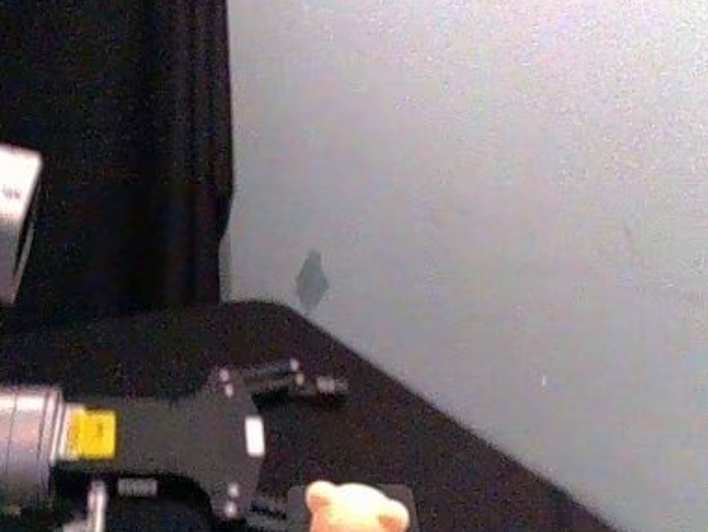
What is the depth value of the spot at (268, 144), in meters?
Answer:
0.880 m
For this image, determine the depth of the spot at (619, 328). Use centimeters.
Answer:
51.5 cm
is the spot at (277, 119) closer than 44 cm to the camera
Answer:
No
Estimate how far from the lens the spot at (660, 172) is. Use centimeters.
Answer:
47.5 cm
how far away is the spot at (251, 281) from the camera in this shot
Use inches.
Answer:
38.2 in
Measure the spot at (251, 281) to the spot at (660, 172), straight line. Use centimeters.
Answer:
60.0 cm
